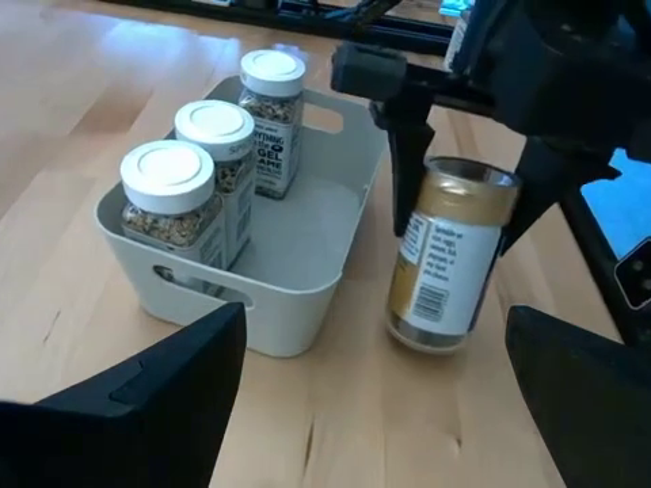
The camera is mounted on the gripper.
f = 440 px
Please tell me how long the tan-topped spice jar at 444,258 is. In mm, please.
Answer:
I'd put the tan-topped spice jar at 444,258 at 114 mm.
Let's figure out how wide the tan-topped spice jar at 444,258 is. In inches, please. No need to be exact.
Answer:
roughly 2 in
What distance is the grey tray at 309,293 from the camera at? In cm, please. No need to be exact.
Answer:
22 cm, roughly.
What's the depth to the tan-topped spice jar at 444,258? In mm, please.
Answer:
The tan-topped spice jar at 444,258 sits about 236 mm away.
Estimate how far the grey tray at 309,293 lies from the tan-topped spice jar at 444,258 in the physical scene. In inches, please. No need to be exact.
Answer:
That's roughly 3 in.
